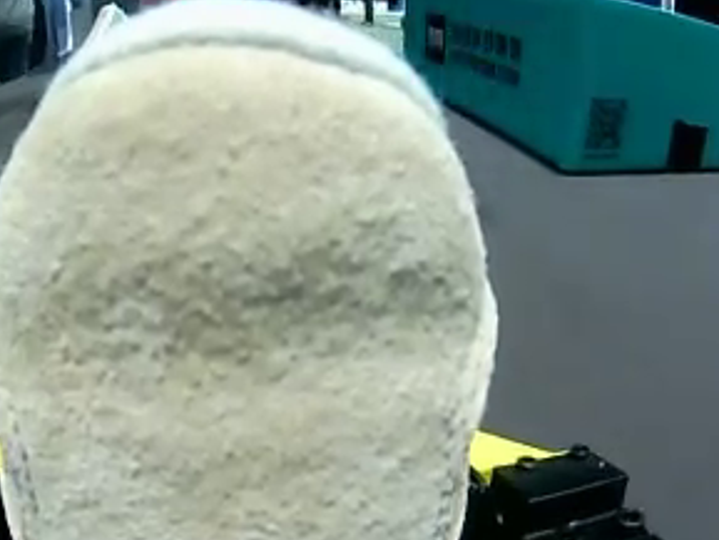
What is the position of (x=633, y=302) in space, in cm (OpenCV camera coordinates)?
(13.5, 1.7, 23.3)

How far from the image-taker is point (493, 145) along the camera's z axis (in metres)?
0.434

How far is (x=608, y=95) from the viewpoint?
360mm

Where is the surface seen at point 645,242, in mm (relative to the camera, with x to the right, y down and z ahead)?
(179, -14, 292)

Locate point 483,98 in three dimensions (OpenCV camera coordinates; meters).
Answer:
(0.126, -0.163, 0.487)

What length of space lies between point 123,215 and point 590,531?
78 millimetres

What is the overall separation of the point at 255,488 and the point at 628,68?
1.364 ft

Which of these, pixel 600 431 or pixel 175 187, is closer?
pixel 175 187

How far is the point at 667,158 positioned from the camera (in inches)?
15.98

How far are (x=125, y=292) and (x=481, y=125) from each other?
0.488 m

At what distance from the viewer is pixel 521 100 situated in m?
0.428

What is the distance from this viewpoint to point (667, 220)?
32.5cm

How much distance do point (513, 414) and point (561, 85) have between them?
0.294m

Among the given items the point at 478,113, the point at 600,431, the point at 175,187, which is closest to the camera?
the point at 175,187

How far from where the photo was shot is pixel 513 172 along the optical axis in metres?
0.378

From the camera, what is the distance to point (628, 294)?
24.0 cm

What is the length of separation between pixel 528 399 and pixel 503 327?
1.68 inches

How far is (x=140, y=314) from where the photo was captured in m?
0.047

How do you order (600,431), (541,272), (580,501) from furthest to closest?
(541,272)
(600,431)
(580,501)

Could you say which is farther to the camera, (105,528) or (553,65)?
(553,65)

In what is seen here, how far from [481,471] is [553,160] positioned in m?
0.358

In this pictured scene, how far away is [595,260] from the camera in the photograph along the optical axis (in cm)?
26.9

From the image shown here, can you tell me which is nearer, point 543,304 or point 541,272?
point 543,304
